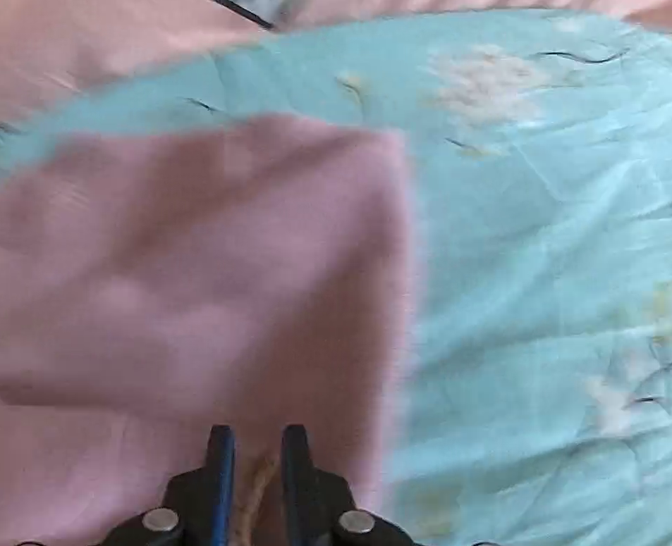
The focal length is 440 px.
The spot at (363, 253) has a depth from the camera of 0.176 meters.
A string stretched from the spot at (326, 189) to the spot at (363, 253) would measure 0.034 meters.
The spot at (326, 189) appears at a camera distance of 0.187 meters.
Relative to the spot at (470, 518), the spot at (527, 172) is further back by 0.057 meters.
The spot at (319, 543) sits 0.069 meters from the camera.
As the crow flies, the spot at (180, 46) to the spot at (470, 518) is 0.322 meters.
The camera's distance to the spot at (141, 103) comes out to 0.248 meters.
